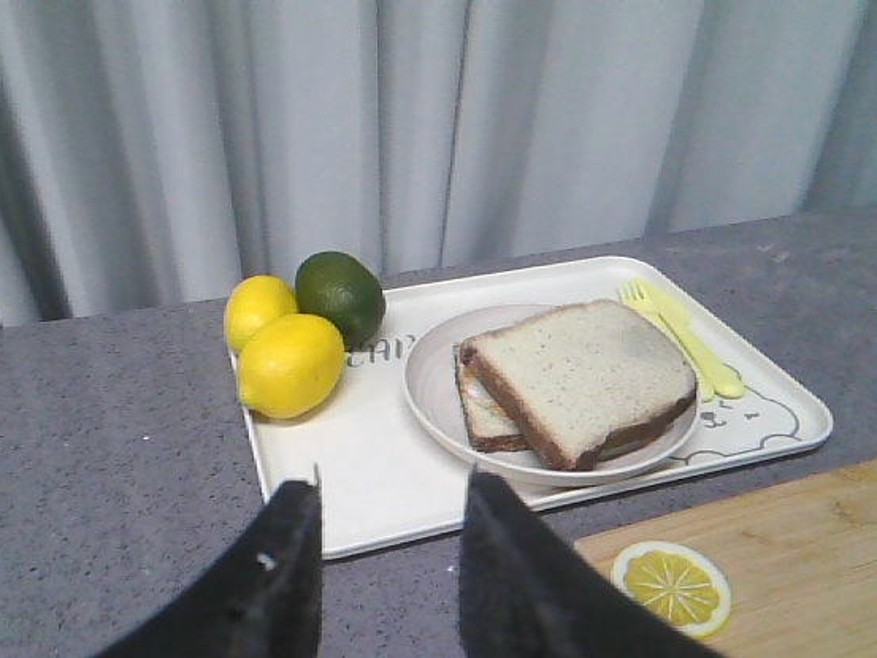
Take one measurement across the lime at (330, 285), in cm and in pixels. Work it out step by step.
Real size ≈ 7.6 cm
Edges: (301, 263), (379, 323)
Size in the image = sqrt((379 - 301)^2 + (323 - 263)^2) = 98 px
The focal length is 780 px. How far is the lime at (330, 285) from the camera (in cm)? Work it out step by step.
Distance = focal length * real size / size in the image = 780 * 7.6 / 98 = 60.5 cm
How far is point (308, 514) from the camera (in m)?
0.102
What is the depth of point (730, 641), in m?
0.369
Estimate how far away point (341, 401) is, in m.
0.546
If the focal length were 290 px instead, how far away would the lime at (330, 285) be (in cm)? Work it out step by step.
Distance = focal length * real size / size in the image = 290 * 7.6 / 98 = 22.5 cm
